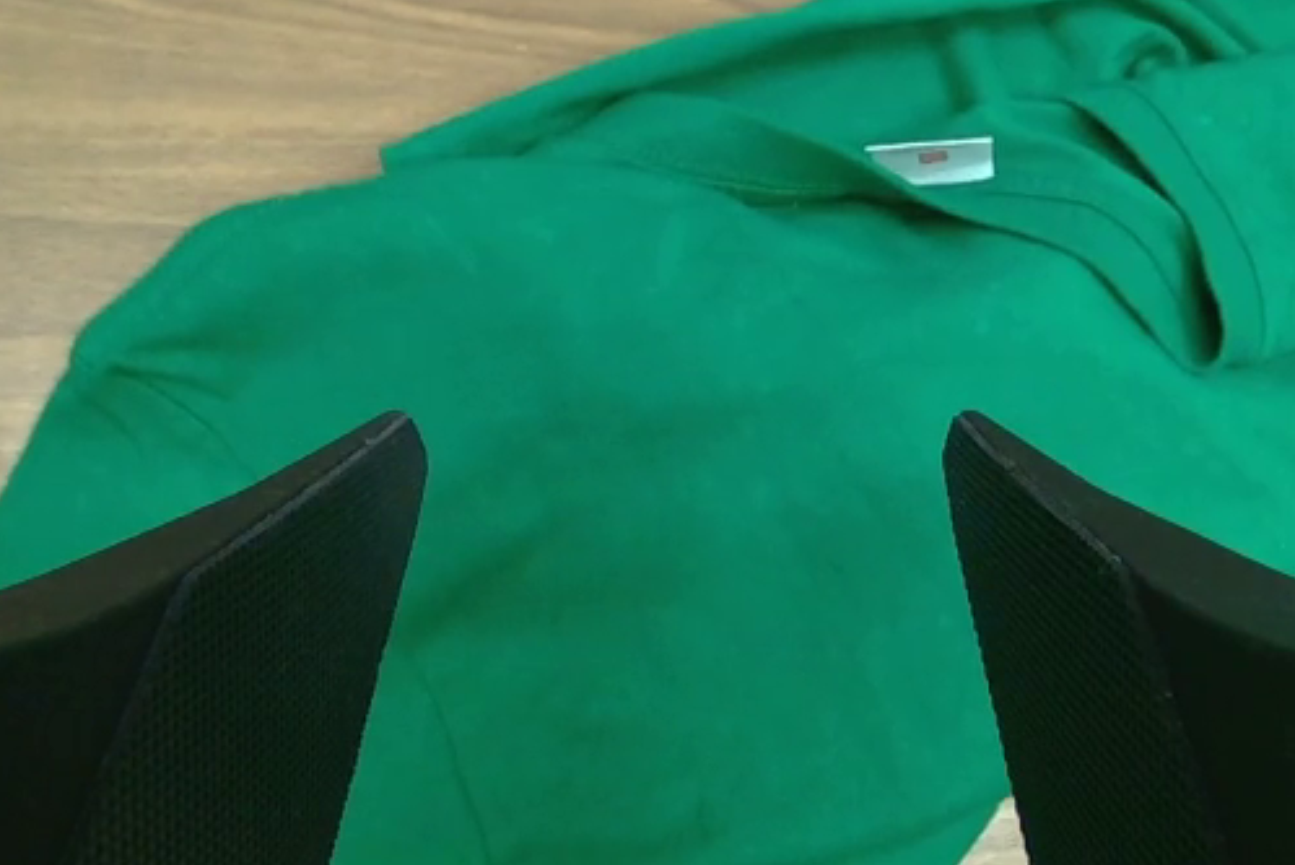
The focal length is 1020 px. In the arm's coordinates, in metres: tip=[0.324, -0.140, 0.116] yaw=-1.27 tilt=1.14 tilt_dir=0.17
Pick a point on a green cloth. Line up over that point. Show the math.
Green cloth: pixel (681, 338)
Where the gripper would land: (593, 484)
Error right in the image: about 0.019 m
Error up in the image: about 0.034 m
Image right, in the arm's axes = (cos(yaw), sin(yaw)) = (cos(-1.27), sin(-1.27)) = (0.296, -0.955)
Image up, in the arm's axes = (-sin(yaw), cos(yaw)) = (0.955, 0.296)
Move = error right * image right + error up * image up = 0.019 * (0.296, -0.955) + 0.034 * (0.955, 0.296) = (0.038, -0.008) m
Target = tip + move = (0.324, -0.140) + (0.038, -0.008) = (0.362, -0.148) m
Length of the move = sqrt(0.038^2 + (-0.008)^2) = 0.039 m
Already lined up (within 0.02 m)? 0.039 >= 0.02, so no
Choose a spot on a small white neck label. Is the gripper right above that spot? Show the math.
Small white neck label: pixel (948, 162)
Where the gripper would land: (593, 484)
Error right in the image: about 0.087 m
Error up in the image: about 0.082 m
Image right, in the arm's axes = (cos(yaw), sin(yaw)) = (cos(-1.27), sin(-1.27)) = (0.296, -0.955)
Image up, in the arm's axes = (-sin(yaw), cos(yaw)) = (0.955, 0.296)
Move = error right * image right + error up * image up = 0.087 * (0.296, -0.955) + 0.082 * (0.955, 0.296) = (0.104, -0.059) m
Target = tip + move = (0.324, -0.140) + (0.104, -0.059) = (0.428, -0.199) m
Length of the move = sqrt(0.104^2 + (-0.059)^2) = 0.120 m
Lined up (within 0.02 m)? 0.120 >= 0.02, so no
